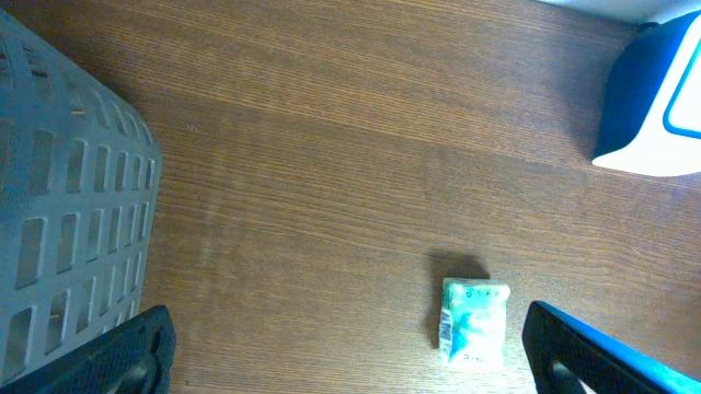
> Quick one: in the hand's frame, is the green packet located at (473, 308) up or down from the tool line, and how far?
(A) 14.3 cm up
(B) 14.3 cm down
B
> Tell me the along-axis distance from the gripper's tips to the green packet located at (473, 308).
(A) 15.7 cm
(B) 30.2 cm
A
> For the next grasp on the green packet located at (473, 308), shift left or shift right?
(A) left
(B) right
B
